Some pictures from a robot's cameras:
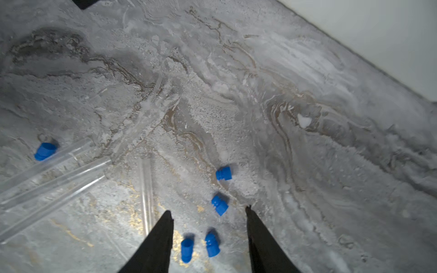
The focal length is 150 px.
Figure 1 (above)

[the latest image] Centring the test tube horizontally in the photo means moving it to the right.
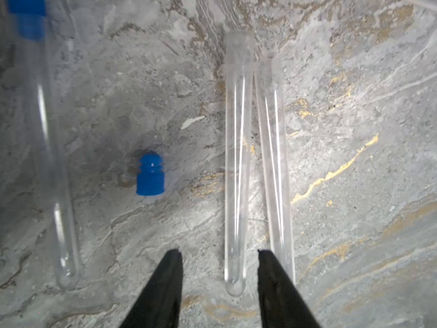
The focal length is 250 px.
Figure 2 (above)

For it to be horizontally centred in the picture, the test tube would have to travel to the right.
